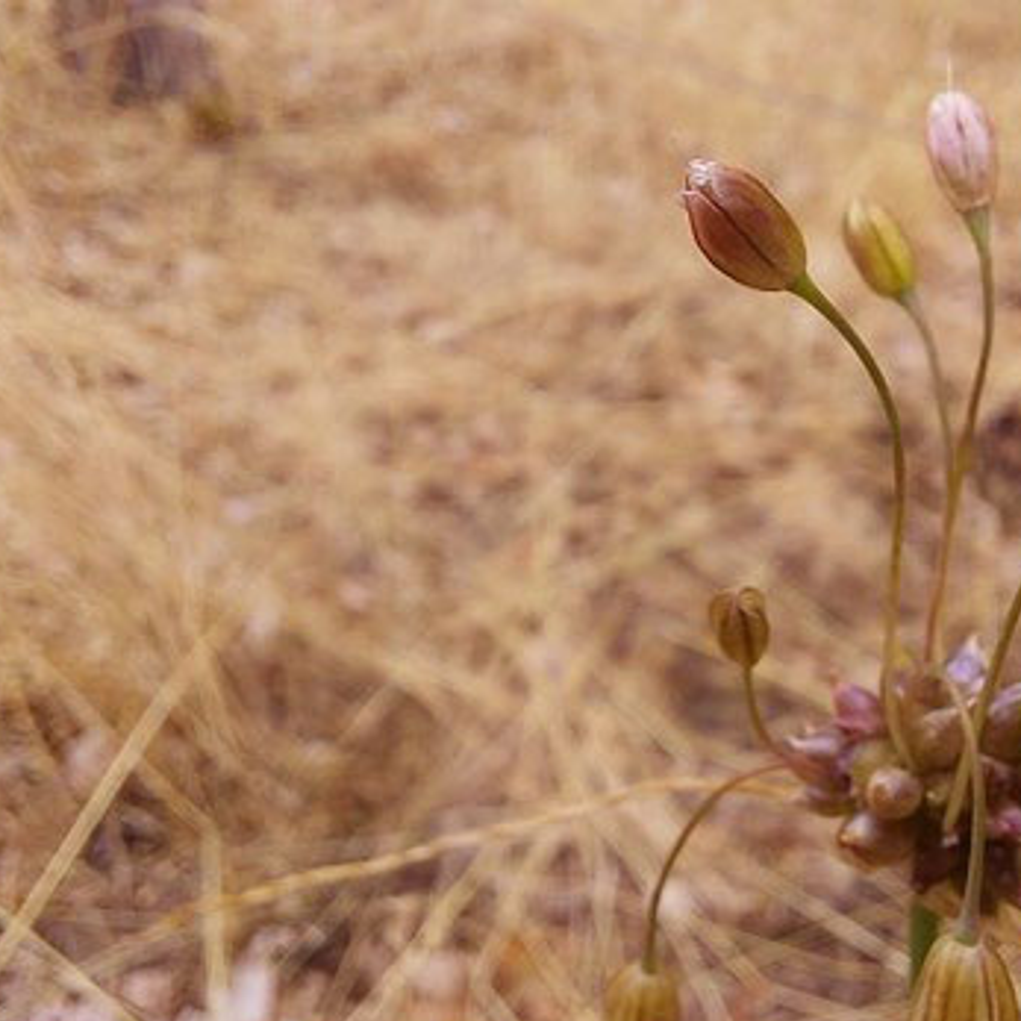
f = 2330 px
Operator: Is the cluster of buds at (x=934, y=710) more in the foreground than pixel (x=13, y=840)?
1) No 2) Yes
Robot: 2)
Operator: depth check: pixel (x=25, y=778) vs the green stem at (x=898, y=486), which is farther
1) the green stem at (x=898, y=486) 2) pixel (x=25, y=778)
Robot: 2)
Operator: Say the depth of pixel (x=766, y=260).
1) 18.2cm 2) 4.8cm 3) 9.3cm
Robot: 3)
Operator: Estimate the real-world distance between pixel (x=16, y=160) and the cluster of buds at (x=934, y=710).
1) 12.4cm 2) 24.4cm 3) 6.3cm
Robot: 3)
Operator: How far does the camera sit from pixel (x=16, y=160)?
1) 13.0cm 2) 23.2cm
Robot: 1)
Operator: Distance between pixel (x=25, y=778) and the green stem at (x=898, y=486) please
1) 5.4cm 2) 2.5cm
Robot: 1)
Operator: Kindly provide the distance between pixel (x=13, y=840) and pixel (x=766, y=260).
1) 5.6cm 2) 8.1cm
Robot: 1)
